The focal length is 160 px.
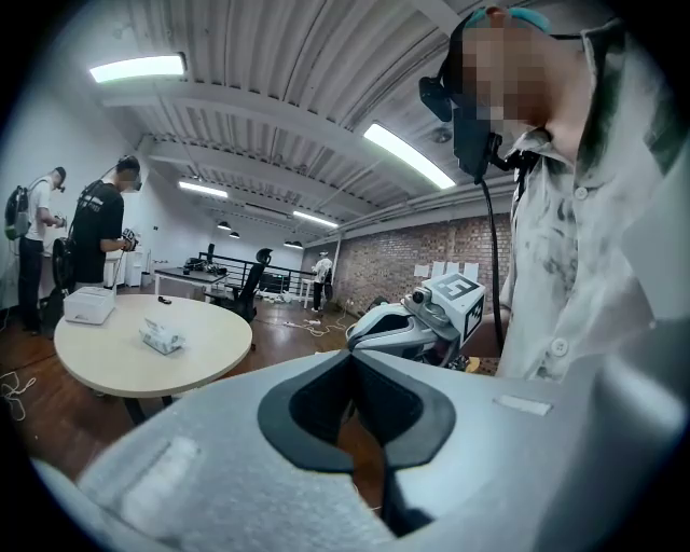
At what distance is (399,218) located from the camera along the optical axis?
3478 millimetres

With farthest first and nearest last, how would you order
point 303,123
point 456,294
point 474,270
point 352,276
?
point 352,276
point 474,270
point 303,123
point 456,294

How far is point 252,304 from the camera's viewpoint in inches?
65.37

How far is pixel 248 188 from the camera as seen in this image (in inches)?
152.53

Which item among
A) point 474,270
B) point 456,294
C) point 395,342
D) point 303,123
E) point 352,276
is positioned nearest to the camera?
point 395,342

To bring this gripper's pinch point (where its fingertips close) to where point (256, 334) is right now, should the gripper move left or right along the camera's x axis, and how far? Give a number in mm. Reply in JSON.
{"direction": "left", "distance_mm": 1374}

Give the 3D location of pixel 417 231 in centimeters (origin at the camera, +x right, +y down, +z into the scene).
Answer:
(139.6, -81.9, 298.2)

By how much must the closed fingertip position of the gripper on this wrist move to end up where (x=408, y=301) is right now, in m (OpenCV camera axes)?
(0.082, -0.012, 0.117)

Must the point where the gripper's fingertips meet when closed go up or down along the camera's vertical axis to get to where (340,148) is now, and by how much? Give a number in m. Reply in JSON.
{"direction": "up", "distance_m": 1.593}

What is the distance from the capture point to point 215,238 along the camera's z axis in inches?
167.82

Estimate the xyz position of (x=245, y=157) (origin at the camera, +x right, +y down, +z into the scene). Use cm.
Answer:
(-191.2, -218.7, 241.5)

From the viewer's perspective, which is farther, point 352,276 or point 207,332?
point 352,276

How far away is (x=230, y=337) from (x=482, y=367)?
8.896ft

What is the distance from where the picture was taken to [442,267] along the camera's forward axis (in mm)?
2428

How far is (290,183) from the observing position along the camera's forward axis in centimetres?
291.6

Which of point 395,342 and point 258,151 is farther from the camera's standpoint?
point 258,151

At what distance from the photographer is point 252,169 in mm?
2533

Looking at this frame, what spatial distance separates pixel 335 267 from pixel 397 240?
2743 mm

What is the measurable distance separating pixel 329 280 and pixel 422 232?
2542mm

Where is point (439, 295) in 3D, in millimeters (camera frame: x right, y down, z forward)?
(122, 30, 197)

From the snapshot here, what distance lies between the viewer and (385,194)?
3.243m

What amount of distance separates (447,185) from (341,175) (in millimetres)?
1980

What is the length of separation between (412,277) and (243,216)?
5.094m

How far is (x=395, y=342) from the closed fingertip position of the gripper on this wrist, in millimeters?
76

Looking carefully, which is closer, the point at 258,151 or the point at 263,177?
the point at 258,151

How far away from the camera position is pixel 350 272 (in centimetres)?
492.2

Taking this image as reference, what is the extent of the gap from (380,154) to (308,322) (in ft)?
10.707
